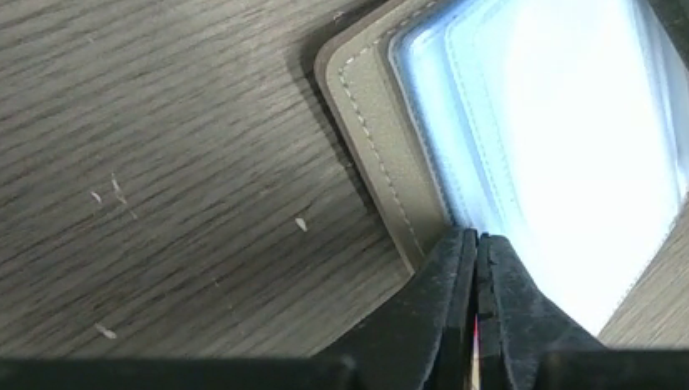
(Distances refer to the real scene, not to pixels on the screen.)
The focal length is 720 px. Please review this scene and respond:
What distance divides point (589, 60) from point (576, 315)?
61 millimetres

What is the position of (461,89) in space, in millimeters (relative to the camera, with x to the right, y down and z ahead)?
(21, -19, 128)

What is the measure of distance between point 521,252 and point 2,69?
9.8cm

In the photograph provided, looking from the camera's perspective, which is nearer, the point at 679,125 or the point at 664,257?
the point at 679,125

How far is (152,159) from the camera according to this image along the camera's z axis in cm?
11.4

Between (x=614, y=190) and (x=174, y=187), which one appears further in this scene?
(x=614, y=190)

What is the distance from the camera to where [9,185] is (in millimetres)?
105

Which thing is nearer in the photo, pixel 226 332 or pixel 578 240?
pixel 226 332

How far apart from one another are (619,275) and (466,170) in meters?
0.065

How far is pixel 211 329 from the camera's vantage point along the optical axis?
129 mm

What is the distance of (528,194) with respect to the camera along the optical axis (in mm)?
146

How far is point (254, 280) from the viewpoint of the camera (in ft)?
0.429

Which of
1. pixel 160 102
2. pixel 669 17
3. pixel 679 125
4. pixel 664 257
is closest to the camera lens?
pixel 160 102

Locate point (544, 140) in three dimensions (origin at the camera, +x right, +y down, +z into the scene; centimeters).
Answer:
(4.1, -1.1, 14.5)

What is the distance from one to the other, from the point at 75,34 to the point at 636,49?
4.51 inches

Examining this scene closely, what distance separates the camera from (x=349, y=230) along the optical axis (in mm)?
138

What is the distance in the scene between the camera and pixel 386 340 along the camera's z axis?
3.50 inches

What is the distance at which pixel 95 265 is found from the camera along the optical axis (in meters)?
0.115

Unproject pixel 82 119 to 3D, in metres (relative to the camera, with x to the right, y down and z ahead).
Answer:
(-0.035, -0.011, 0.106)

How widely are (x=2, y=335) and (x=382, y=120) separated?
6.4cm

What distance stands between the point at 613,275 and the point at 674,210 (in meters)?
0.029

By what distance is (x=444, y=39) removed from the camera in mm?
123

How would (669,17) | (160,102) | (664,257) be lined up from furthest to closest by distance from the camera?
(664,257) → (669,17) → (160,102)
